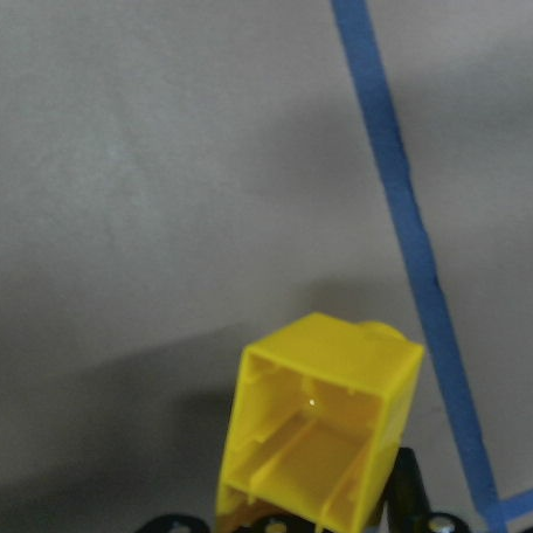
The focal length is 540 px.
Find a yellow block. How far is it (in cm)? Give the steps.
Pixel: (324, 392)
Edges: (302, 517), (338, 320)
Size in the image = √((338 − 302)² + (517 − 320)²) = 200 px
Real size ≈ 4.8 cm
Depth = focal length × real size ÷ size in the image = 540 × 4.8 ÷ 200 = 13.0 cm
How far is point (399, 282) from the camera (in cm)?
17.8
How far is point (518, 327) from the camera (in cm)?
18.9
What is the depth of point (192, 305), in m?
0.167
